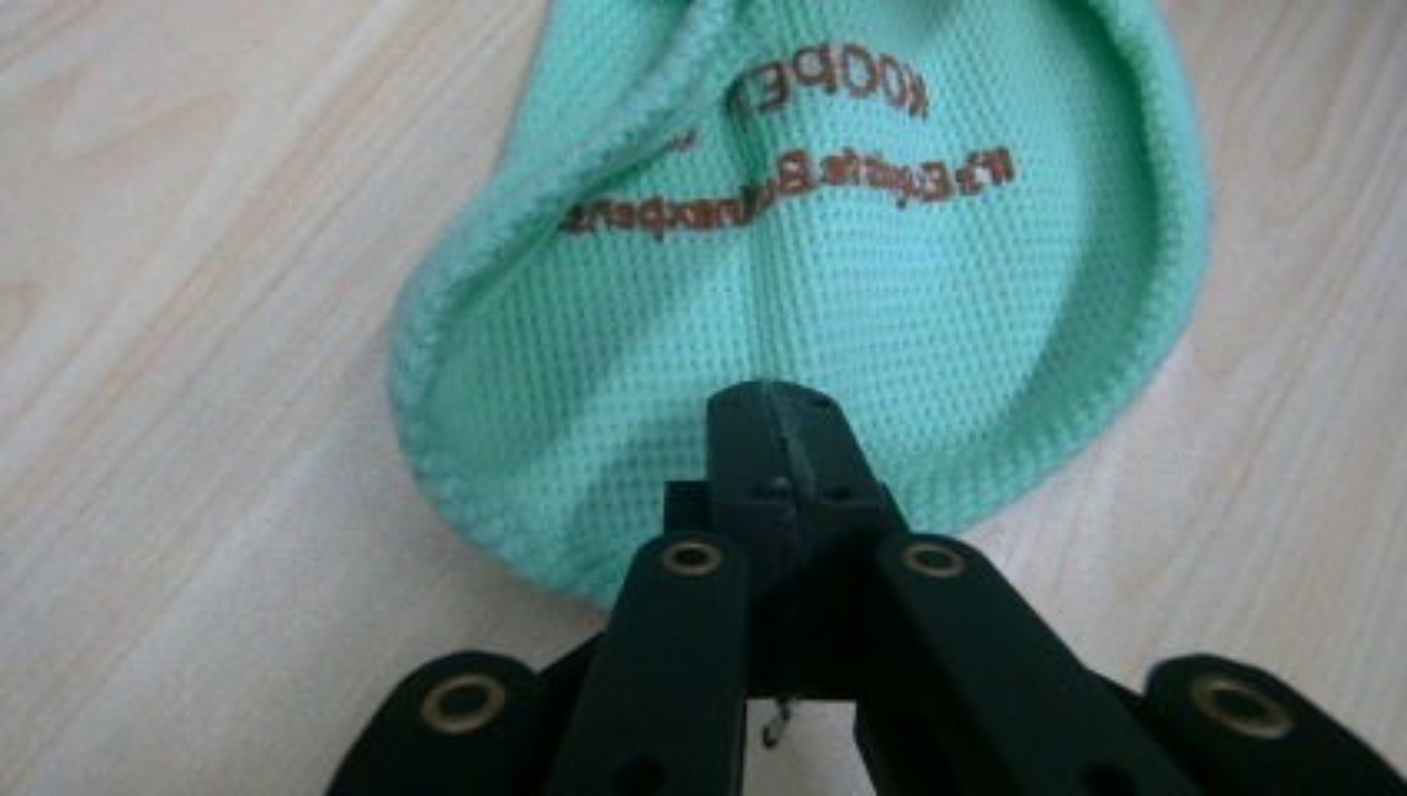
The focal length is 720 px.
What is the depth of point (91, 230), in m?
0.112
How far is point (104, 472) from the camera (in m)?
0.103
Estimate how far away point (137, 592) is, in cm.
10.0
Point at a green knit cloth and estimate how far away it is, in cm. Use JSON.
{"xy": [851, 197], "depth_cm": 11.9}
